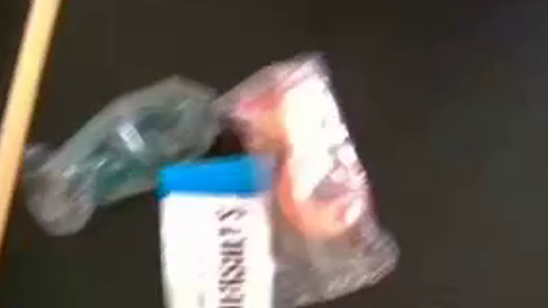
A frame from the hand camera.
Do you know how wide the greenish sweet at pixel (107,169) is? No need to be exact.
I'd put it at 3 centimeters.
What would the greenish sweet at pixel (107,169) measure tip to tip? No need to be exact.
About 7 centimeters, I think.
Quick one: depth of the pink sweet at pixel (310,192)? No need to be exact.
Approximately 18 centimeters.
